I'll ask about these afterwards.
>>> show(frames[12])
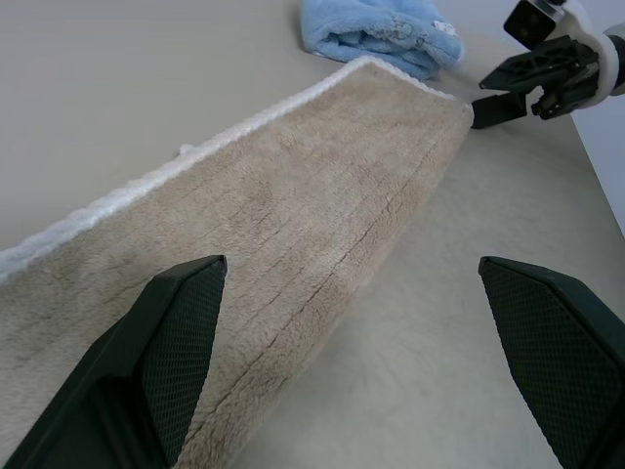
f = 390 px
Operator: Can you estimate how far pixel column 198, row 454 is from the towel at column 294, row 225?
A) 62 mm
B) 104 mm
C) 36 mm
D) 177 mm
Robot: B
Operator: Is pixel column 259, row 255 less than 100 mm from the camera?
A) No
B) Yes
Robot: A
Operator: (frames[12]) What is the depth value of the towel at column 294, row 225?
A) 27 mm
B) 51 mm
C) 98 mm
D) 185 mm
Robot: D
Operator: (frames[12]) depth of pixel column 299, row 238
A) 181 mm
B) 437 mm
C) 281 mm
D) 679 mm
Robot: A
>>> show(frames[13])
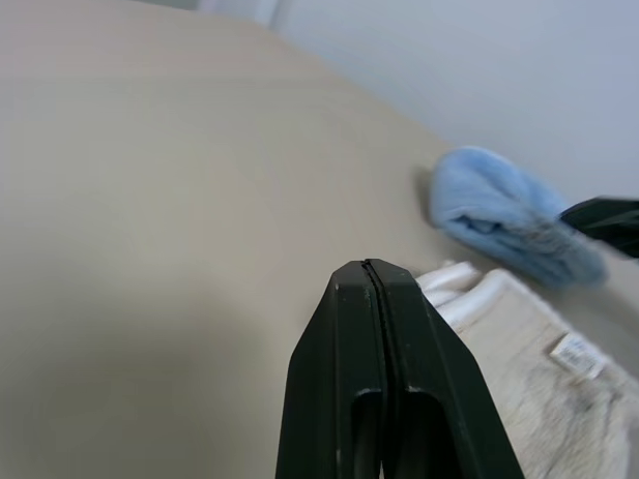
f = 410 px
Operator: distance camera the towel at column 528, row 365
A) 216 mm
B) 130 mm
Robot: A
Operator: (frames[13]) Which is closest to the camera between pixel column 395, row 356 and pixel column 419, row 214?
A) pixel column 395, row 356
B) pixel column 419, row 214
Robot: A
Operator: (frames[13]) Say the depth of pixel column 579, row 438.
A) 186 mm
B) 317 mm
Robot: A
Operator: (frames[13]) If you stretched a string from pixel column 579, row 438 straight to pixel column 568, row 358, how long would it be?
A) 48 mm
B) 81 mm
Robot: A
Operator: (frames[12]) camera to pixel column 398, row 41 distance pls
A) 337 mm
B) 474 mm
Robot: A
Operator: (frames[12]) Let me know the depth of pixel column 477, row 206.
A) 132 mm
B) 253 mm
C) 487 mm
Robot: B
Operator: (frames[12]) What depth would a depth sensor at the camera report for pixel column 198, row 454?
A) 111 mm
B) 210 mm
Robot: A
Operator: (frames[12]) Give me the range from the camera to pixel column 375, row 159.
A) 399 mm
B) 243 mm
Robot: B
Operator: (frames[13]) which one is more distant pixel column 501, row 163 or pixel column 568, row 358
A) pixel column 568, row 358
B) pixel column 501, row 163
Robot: B
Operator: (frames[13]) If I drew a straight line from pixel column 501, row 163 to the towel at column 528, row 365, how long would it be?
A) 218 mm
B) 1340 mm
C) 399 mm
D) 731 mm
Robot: A
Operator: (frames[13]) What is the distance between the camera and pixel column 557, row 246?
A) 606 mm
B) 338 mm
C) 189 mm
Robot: B
